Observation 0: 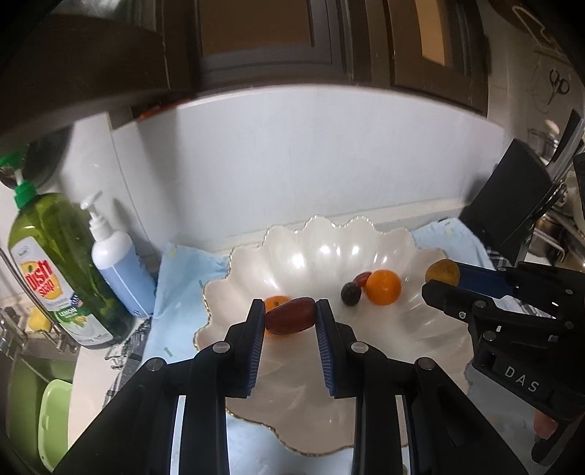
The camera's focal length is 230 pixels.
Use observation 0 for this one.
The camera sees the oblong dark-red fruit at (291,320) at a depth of 114 millimeters.
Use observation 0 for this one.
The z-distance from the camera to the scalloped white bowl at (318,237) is 306 millimeters.
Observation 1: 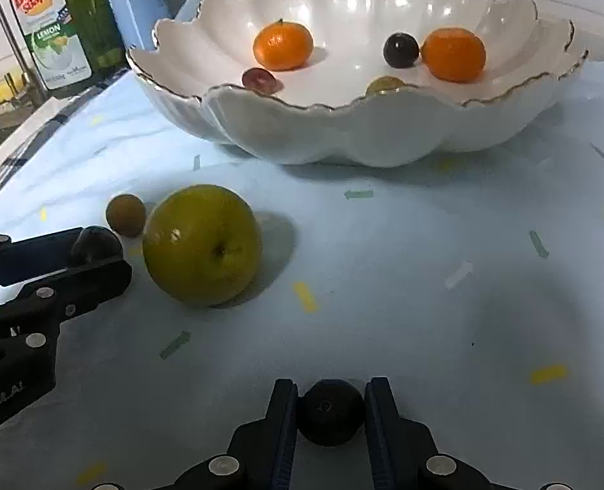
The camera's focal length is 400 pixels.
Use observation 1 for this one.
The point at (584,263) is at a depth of 147 millimeters.
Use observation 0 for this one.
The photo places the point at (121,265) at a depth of 209 millimeters.
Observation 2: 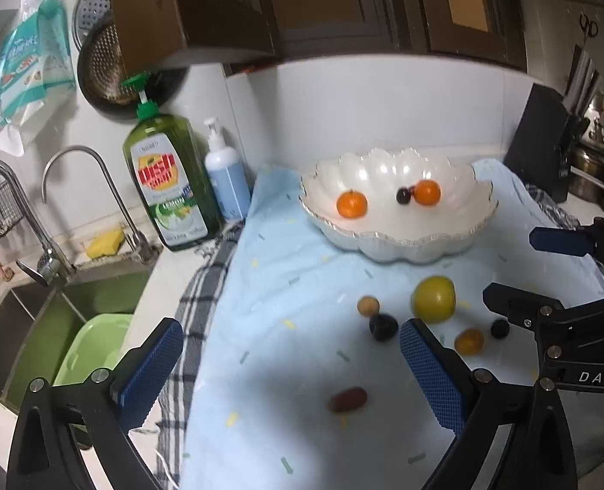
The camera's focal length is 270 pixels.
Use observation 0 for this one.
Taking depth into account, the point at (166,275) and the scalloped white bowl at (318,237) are 216 millimeters apart.
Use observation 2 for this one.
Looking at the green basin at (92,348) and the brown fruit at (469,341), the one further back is the green basin.
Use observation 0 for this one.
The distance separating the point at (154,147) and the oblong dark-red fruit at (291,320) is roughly 239 millimeters.
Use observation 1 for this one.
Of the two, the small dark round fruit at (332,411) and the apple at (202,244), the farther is the apple.
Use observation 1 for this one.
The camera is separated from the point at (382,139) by 152 millimeters.
